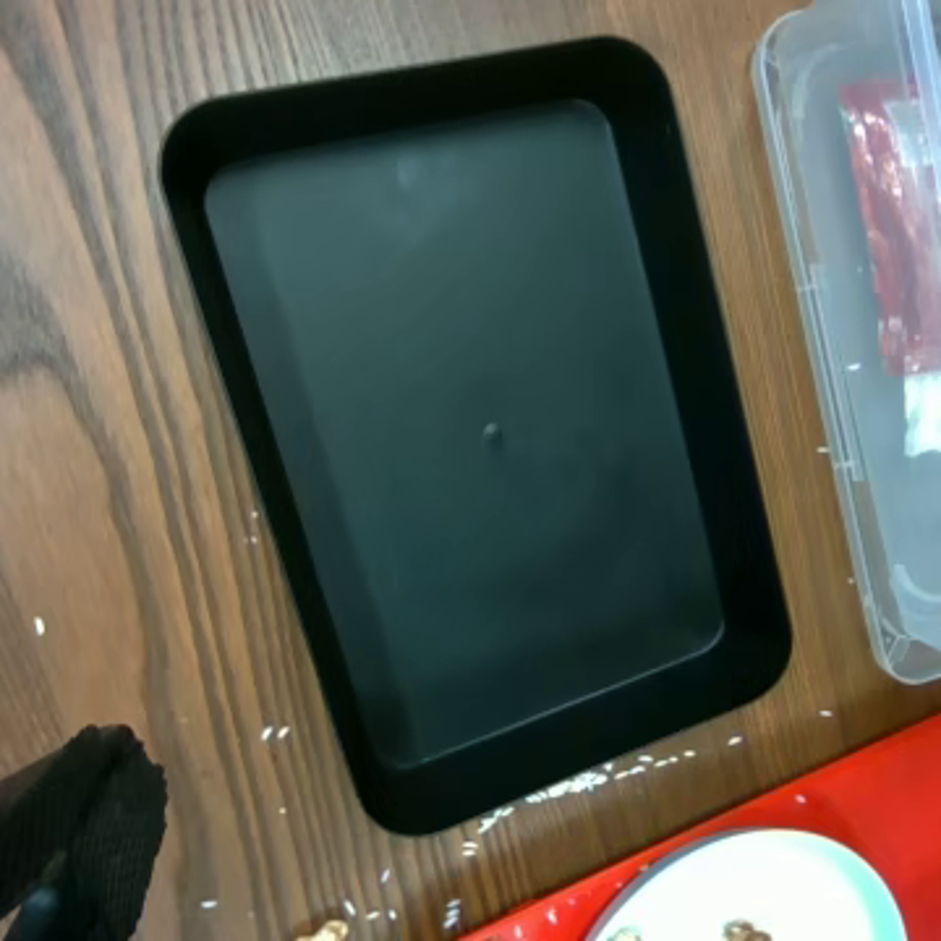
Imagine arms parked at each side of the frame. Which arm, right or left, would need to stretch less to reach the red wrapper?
right
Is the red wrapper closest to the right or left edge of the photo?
right
